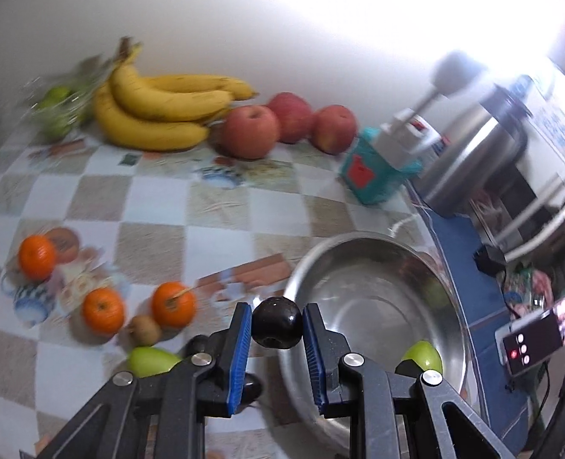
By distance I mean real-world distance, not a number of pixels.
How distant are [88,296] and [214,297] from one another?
4.20 inches

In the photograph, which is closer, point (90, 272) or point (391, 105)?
point (90, 272)

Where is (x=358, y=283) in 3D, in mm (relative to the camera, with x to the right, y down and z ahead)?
(84, 58, 274)

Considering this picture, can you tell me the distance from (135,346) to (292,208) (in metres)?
0.219

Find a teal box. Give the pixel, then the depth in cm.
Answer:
[376, 171], 32.0 cm

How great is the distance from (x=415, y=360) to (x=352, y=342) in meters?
0.078

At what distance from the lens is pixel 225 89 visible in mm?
308

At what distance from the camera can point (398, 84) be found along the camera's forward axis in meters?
0.404

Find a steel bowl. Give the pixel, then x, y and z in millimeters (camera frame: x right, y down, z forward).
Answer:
(312, 256), at (27, 24, 233)

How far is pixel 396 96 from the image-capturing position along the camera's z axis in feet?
1.391

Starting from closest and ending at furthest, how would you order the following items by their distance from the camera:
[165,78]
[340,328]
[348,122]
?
[340,328] → [165,78] → [348,122]

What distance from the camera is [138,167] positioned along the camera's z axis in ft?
0.860

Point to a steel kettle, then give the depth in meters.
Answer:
(478, 145), 0.340 meters

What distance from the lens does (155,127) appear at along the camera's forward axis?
0.884 feet

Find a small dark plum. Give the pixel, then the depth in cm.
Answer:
[277,326], 11.4 cm

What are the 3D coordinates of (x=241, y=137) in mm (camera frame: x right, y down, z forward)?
(-48, -110, 297)

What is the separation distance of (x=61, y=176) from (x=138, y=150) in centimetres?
10.5

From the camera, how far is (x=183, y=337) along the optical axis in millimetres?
186

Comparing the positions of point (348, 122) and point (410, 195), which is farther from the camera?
point (410, 195)

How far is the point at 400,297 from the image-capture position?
0.924 feet

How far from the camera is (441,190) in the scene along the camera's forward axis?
41.4 cm

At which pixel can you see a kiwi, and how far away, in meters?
(144, 329), 0.159 meters
